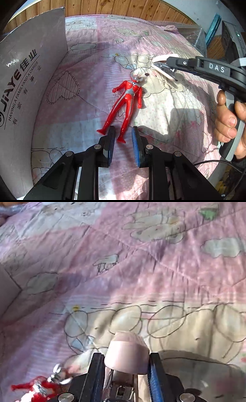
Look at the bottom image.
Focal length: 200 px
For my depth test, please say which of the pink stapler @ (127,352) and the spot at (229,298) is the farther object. Of the pink stapler @ (127,352) and the spot at (229,298), the one farther from the camera is the spot at (229,298).
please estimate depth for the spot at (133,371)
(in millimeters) Measured from the camera, the spot at (133,371) is 108mm away.
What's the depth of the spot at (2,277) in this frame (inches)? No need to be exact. The camera is separated from the spot at (2,277) by 10in.
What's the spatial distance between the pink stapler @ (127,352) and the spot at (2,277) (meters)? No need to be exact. From the pink stapler @ (127,352) to the spot at (2,277) it is 0.24m.
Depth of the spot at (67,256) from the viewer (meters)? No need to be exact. The spot at (67,256) has a depth from the camera of 0.31m.
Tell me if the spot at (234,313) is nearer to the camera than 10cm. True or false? False.
